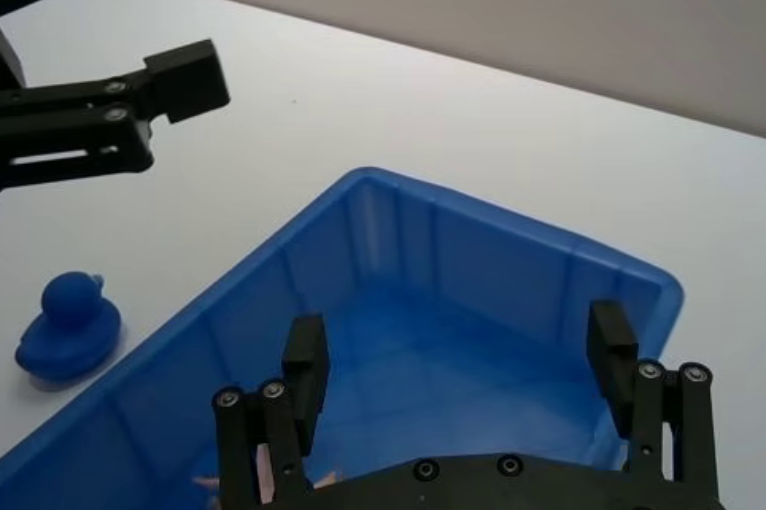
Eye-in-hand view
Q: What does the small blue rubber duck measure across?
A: 4.2 cm
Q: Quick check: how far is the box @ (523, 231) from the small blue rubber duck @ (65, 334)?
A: 23.6 cm
